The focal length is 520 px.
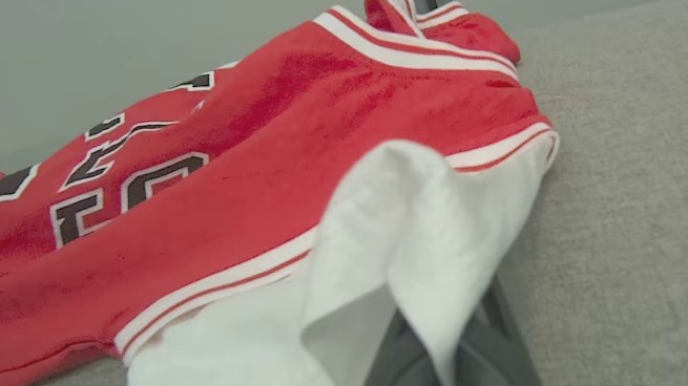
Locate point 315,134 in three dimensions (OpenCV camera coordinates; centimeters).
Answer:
(-1.1, -2.4, 21.9)

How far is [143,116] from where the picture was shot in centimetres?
25.2

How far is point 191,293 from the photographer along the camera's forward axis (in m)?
0.18

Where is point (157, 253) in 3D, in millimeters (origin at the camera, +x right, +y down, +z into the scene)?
(-66, 22, 202)

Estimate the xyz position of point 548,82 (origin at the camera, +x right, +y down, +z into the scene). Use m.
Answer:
(0.094, -0.052, 0.228)

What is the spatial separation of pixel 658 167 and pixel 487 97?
0.07m

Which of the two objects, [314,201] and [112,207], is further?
[112,207]

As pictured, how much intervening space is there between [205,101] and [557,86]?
0.507 ft

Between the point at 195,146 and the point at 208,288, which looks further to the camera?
the point at 195,146

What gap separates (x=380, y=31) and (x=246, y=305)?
149 millimetres

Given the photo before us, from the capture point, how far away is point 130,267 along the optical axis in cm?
20.0

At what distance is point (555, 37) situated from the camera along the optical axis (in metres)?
0.26

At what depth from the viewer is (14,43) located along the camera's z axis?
2.433 feet

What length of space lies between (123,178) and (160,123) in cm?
3.0

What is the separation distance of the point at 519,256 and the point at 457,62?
10.4cm

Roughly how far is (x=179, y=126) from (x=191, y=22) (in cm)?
46.8

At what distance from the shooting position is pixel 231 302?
0.553 feet

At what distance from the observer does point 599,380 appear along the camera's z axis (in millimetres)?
115

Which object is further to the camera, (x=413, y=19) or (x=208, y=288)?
(x=413, y=19)

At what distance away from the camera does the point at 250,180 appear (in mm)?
211

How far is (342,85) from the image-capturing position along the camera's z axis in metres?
0.23

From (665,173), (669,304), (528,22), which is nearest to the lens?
(669,304)

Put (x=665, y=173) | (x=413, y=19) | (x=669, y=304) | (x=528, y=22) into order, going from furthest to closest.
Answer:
1. (x=528, y=22)
2. (x=413, y=19)
3. (x=665, y=173)
4. (x=669, y=304)
